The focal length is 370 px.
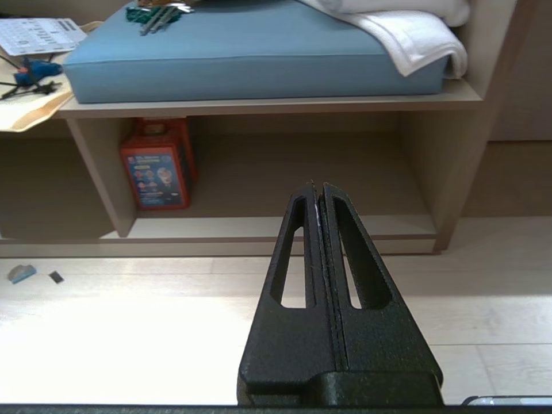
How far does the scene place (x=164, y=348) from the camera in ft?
2.61

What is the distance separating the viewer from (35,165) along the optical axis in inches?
47.16

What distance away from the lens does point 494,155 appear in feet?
4.12

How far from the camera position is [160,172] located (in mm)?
939

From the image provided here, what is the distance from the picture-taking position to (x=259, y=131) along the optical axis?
1.28 m

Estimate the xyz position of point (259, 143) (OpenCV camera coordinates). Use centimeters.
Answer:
(-5.3, -21.2, 124.2)

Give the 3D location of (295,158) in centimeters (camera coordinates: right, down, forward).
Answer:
(6.5, -15.3, 116.9)

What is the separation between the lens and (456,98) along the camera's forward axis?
69.0cm

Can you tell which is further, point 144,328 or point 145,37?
point 144,328

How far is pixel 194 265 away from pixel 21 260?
46.6cm

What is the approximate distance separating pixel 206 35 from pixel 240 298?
570 millimetres

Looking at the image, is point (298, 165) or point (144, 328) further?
point (298, 165)

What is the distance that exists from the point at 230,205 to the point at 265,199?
0.10 metres

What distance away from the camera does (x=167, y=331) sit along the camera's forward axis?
82.5 centimetres

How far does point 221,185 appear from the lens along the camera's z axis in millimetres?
1089

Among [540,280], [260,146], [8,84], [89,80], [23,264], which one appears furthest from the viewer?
[260,146]

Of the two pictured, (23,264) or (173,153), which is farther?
(23,264)

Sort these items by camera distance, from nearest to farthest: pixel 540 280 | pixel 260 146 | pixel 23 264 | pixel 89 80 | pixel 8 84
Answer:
pixel 89 80 < pixel 8 84 < pixel 540 280 < pixel 23 264 < pixel 260 146

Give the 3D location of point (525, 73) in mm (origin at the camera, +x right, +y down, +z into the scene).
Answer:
(793, -422, 1156)

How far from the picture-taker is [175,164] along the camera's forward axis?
92.3 cm

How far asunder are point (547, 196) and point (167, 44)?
112.5 cm

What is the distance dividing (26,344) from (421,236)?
3.069 feet

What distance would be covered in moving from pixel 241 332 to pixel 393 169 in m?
0.64
